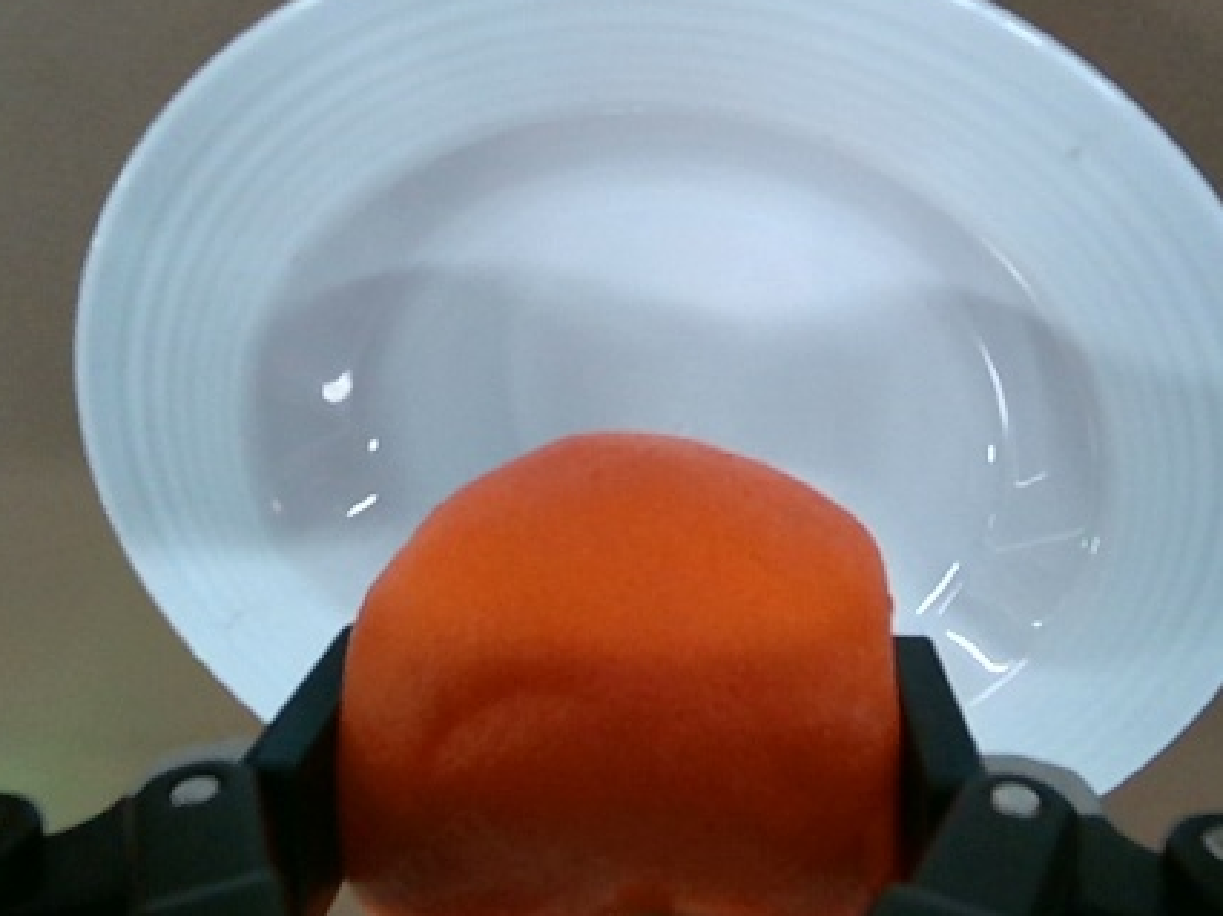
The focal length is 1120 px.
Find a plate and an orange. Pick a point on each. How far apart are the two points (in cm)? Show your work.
Plate: pixel (739, 185), depth: about 18.9 cm
Orange: pixel (624, 716), depth: about 11.4 cm
Offset across the image: about 6.4 cm
Depth offset = 18.9 - 11.4 = 7.5 cm
Total distance = sqrt(offset across the image^2 + depth offset^2) = sqrt(6.4^2 + 7.5^2) = 9.9 cm
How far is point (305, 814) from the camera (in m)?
0.12
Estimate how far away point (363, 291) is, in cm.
19.8
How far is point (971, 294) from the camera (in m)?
0.19
